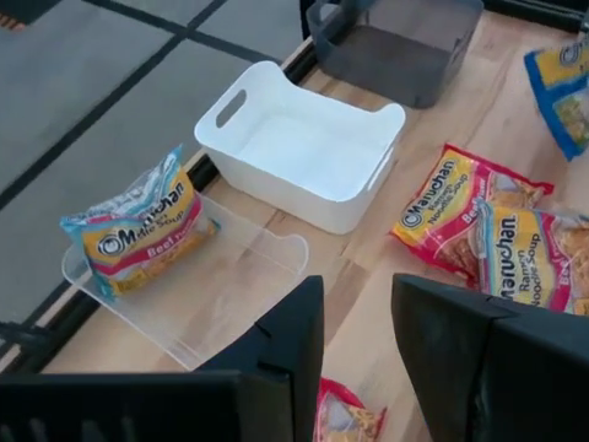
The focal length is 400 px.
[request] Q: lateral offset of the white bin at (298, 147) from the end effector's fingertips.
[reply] left: 1.5 in
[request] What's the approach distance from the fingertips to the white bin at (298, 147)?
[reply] 15.7 in
